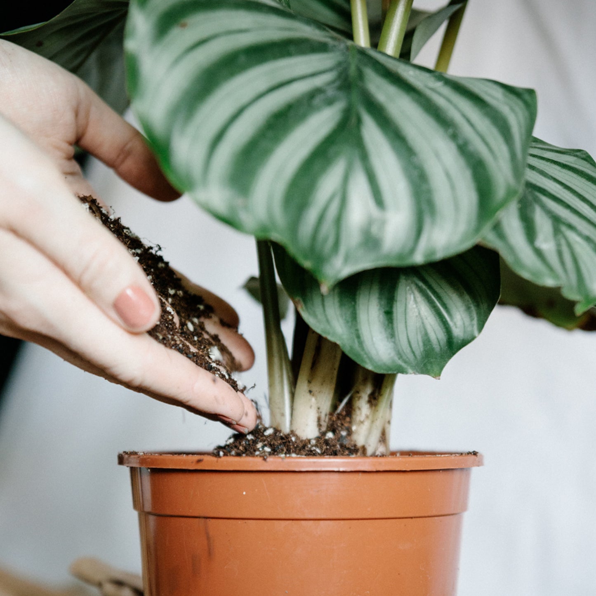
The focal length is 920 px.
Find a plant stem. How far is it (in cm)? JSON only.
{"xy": [274, 344], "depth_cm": 38.7}
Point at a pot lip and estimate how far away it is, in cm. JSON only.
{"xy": [302, 461], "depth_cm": 32.9}
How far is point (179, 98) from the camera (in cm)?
26.7
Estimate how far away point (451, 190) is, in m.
0.272
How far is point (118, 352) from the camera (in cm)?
31.0
